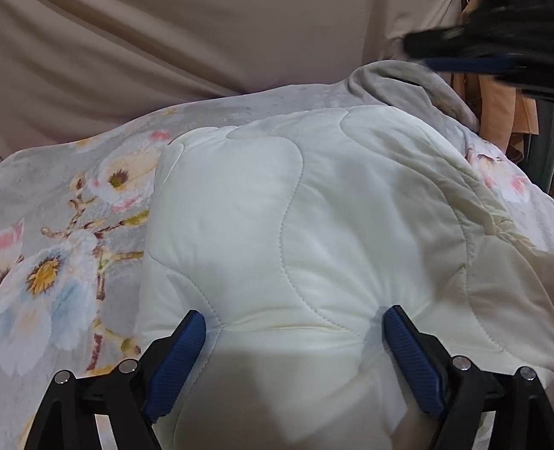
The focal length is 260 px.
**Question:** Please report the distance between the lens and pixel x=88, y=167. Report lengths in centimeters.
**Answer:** around 36.4 centimeters

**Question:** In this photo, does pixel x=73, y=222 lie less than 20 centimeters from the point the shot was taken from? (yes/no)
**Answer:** no

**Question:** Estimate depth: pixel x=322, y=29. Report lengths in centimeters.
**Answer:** around 45.6 centimeters

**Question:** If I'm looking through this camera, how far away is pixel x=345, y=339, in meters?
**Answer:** around 0.102 meters

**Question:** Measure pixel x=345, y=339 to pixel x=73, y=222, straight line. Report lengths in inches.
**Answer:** around 14.5 inches

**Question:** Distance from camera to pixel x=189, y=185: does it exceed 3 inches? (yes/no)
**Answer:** yes

